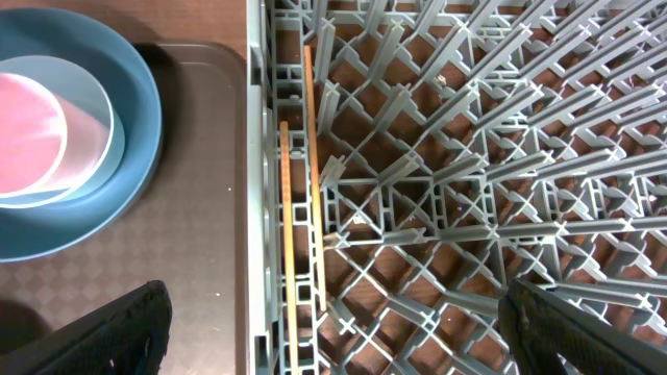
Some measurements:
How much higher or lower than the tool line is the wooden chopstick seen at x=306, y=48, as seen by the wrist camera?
up 5.7 cm

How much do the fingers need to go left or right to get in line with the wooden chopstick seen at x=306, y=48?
left 2.4 cm

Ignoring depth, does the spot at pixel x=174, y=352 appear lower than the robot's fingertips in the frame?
yes

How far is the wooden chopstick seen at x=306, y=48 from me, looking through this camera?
approximately 31.9 cm

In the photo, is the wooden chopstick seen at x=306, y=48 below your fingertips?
no

